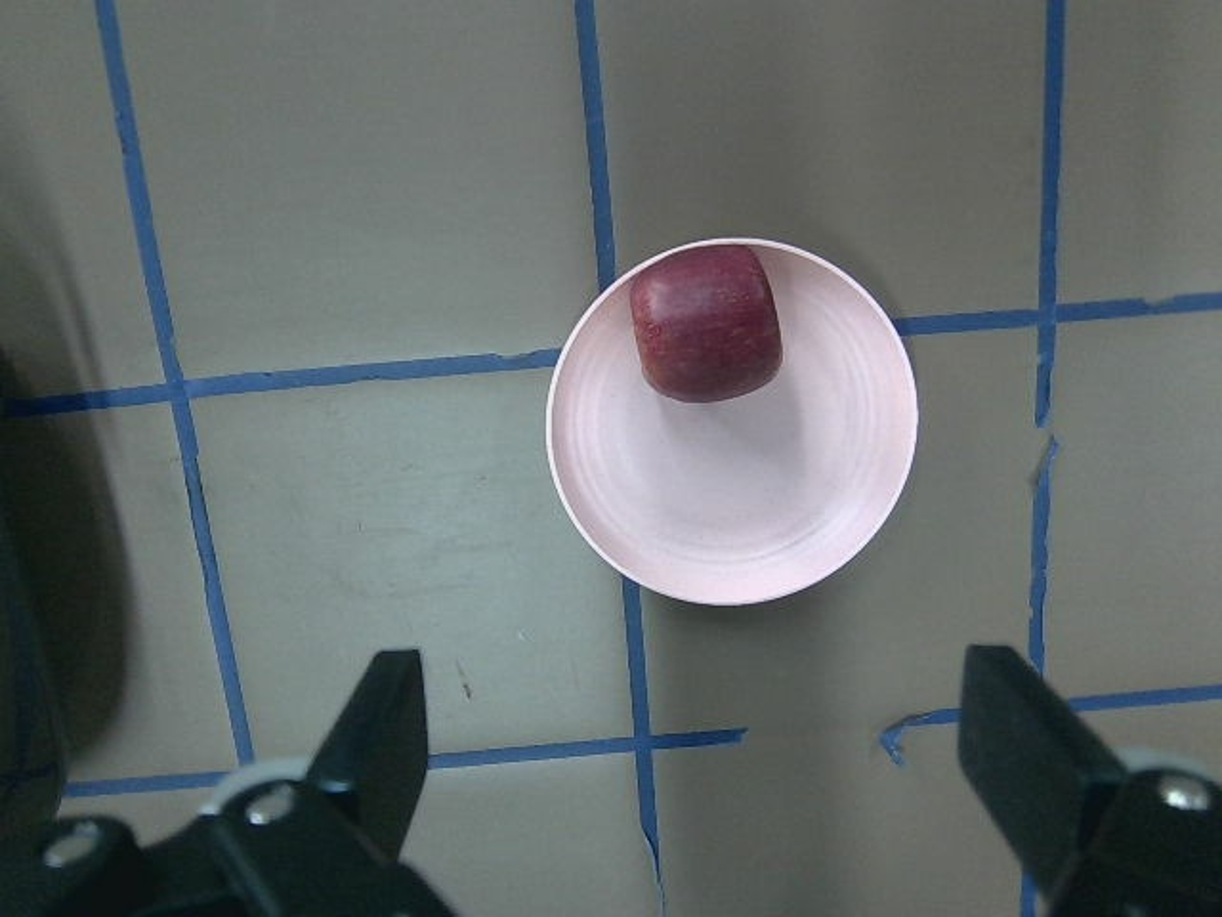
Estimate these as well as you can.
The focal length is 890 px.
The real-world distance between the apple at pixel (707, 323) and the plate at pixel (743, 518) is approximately 13.9 cm.
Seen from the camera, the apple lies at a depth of 40.3 cm.
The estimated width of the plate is 19.5 cm.
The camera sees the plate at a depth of 50.1 cm.
